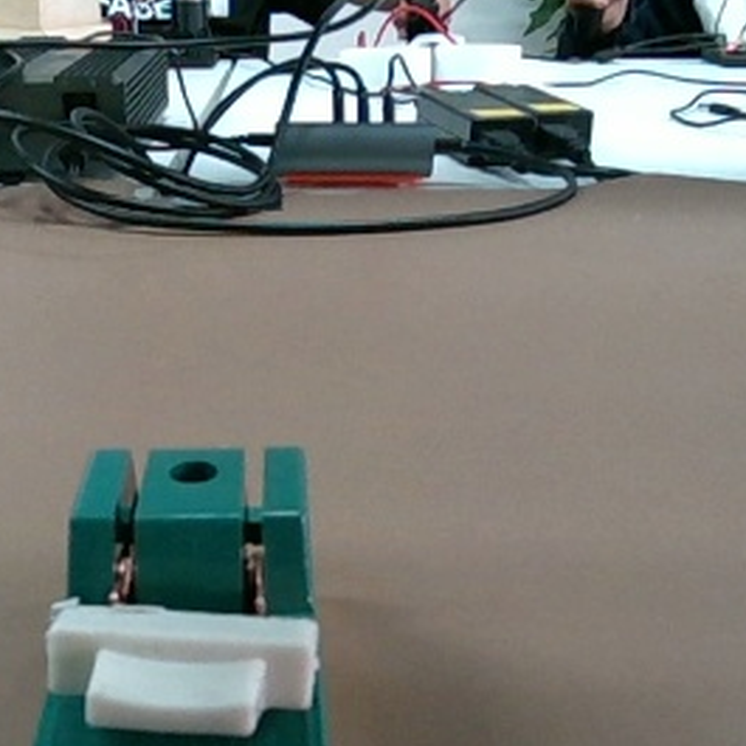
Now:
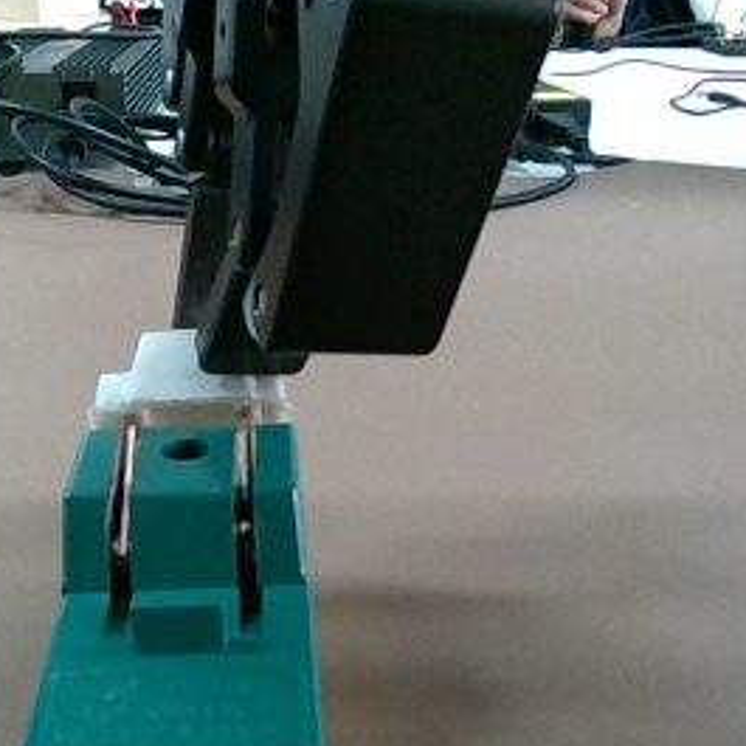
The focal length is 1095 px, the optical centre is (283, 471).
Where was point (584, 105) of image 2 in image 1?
[585, 116]
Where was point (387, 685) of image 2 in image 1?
[389, 707]
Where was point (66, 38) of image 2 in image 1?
[67, 47]
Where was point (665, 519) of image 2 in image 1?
[668, 538]
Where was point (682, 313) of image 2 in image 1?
[684, 329]
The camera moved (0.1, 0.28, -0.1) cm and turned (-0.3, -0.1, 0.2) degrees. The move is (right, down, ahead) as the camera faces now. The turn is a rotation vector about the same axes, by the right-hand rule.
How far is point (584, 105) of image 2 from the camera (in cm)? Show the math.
In image 1: (585, 116)
Lens distortion: small
Without the rotation = (585, 116) rotated by (0.3, 0.1, -0.2) degrees = (586, 108)
Disparity in y = 108 - 105 = 3 px, too small to triangulate
Estimated depth ≈ 70.9 cm
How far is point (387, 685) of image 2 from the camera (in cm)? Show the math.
In image 1: (389, 707)
Lens distortion: small
Without the rotation = (389, 707) rotated by (0.3, 0.1, -0.2) degrees = (392, 701)
Disparity in y = 701 - 685 = 16 px
Pixels from centre = 701 - 471 = 230 px
Depth = (focal length * move down - pixels from centre * move ahead) / disparity = (1095 * 0.28 - 230 * (-0.1)) / 16 = (306.6 - (-23)) / 16 = 329.6 / 16 = 20.6 cm
